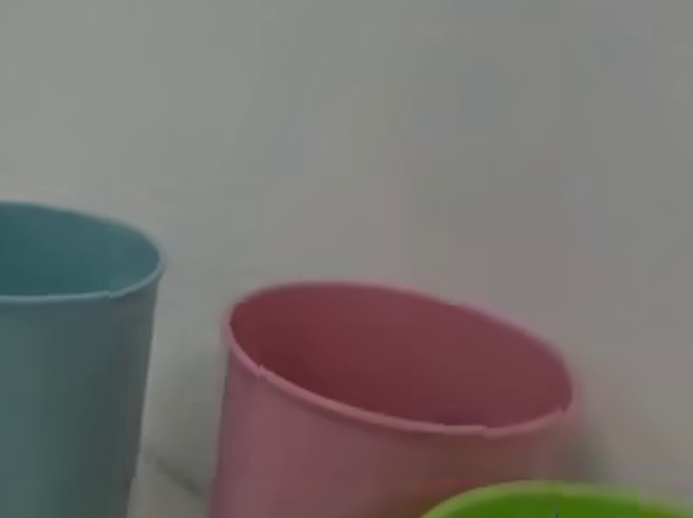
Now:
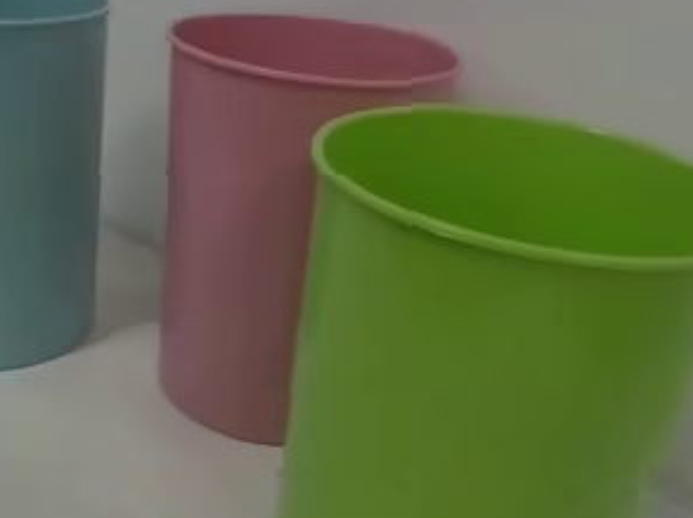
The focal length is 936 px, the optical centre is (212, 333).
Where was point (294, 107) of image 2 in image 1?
[370, 455]
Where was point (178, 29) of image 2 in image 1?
[239, 320]
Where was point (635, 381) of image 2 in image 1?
out of view
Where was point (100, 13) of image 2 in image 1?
[150, 279]
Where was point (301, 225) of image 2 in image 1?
out of view
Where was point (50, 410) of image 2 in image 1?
out of view
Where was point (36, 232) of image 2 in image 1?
out of view
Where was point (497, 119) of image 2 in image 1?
[635, 511]
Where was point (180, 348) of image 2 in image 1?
out of view
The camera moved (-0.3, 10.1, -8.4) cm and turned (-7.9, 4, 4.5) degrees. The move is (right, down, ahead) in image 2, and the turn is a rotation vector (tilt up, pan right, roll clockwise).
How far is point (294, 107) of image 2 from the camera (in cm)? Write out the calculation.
Match in image 1: (370, 455)
Lens distortion: small
Corrected for the turn = (370, 455) rotated by (7.9, -4, -4.5) degrees = (306, 315)
Shift in y = 315 - 107 = 208 px
Pixels from centre = 315 - 333 = -18 px
Depth = (focal length * move down - pixels from centre * move ahead) / shift = (936 * 10.1 - (-18) * (-8.4)) / 208 = (9453.6 - 151.2) / 208 = 9302.4 / 208 = 44.7 cm
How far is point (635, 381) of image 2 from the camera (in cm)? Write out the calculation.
Match in image 1: out of view, so can't triangulate
Depth by eye ≈ 30.9 cm
